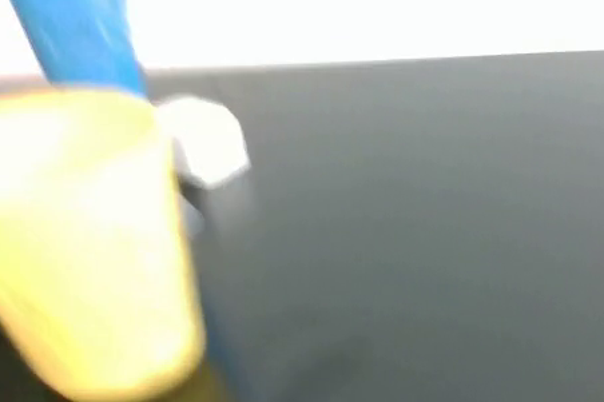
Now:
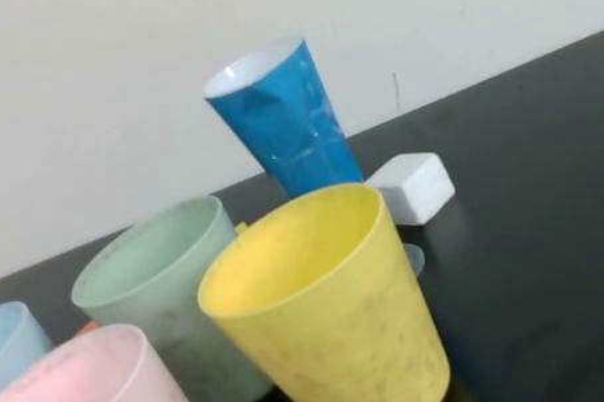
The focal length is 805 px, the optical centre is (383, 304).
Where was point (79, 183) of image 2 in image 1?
out of view
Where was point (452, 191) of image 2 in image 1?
[245, 162]
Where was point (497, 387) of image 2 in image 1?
[248, 369]
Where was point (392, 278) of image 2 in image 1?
[163, 227]
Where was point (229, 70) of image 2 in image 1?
out of view
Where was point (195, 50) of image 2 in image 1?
out of view
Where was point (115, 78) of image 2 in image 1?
out of view
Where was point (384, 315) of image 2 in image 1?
[144, 265]
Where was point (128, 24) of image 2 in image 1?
out of view
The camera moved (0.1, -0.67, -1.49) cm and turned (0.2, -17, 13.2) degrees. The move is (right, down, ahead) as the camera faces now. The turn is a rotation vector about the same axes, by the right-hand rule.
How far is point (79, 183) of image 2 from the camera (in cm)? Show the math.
Match in image 1: out of view, so can't triangulate
Depth by eye ~ 66.4 cm
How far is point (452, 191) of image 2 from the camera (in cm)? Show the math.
Match in image 1: (245, 162)
Lens distortion: small
Without the rotation = (245, 162) rotated by (-0.2, 17, -13.2) degrees = (455, 174)
Shift in y = 174 - 191 = -17 px
Pixels from centre = 174 - 304 = -130 px
Depth = (focal length * move down - pixels from centre * move ahead) / shift = (805 * (-0.67) - (-130) * (-1.49)) / (-17) = (-539.35 - 193.7) / (-17) = -733.05 / (-17) = 43.1 cm
